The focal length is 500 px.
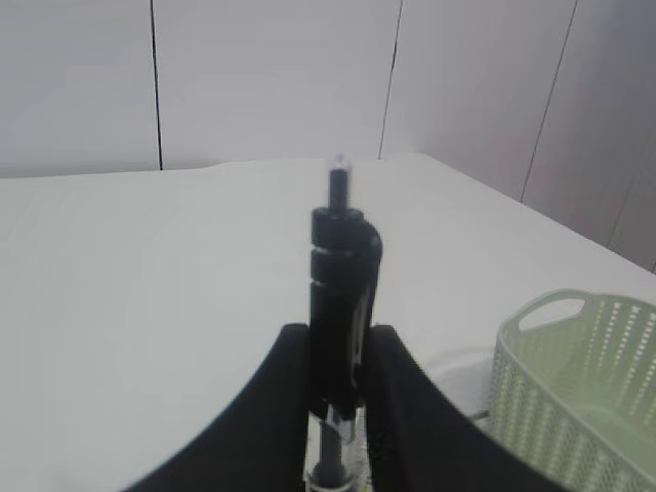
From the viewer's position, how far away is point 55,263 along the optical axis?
51.3 cm

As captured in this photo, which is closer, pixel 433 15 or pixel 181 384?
pixel 181 384

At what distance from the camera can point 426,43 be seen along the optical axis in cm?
89.2

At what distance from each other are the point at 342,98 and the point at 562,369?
2.017 ft

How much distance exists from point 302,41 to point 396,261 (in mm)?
421

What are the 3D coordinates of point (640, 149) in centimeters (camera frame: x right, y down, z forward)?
(76.5, -19.6, 125.2)

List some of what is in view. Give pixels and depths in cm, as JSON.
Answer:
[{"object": "black pen", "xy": [343, 267], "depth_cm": 10.6}]

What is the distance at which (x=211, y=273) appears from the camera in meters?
0.521

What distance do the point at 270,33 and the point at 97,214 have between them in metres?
0.377

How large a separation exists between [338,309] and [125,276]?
0.444 m

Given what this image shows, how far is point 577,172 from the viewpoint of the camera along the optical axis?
1201 mm

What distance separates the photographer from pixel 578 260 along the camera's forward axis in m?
0.624

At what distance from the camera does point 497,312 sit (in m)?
0.504

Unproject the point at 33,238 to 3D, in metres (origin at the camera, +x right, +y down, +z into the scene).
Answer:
(-0.323, 0.010, 0.556)

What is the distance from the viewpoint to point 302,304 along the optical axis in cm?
48.4

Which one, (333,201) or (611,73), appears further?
(611,73)

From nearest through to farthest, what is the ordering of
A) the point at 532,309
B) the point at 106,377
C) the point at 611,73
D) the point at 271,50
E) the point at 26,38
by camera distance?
1. the point at 532,309
2. the point at 106,377
3. the point at 26,38
4. the point at 271,50
5. the point at 611,73

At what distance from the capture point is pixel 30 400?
35.1 centimetres
